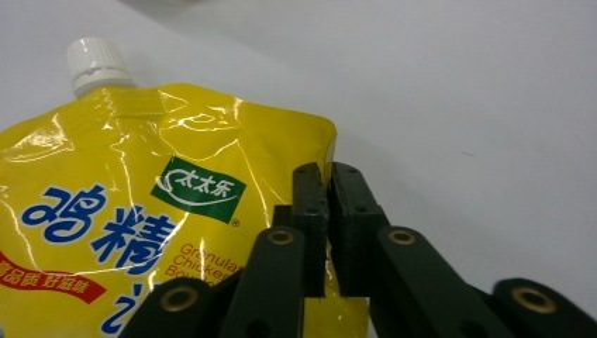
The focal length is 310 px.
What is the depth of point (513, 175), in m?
0.14
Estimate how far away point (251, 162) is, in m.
0.11
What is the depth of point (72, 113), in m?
0.11
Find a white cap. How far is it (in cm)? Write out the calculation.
Position in the image: (97, 64)
Edges: (69, 70), (121, 59)
Size in the image = √((121 - 69)² + (70 - 59)²) = 53 px
True size ≈ 1.9 cm
Distance from the camera = focal length × true size / size in the image = 310 × 1.9 / 53 = 11.1 cm
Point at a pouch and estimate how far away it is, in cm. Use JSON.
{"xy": [141, 211], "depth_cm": 10.8}
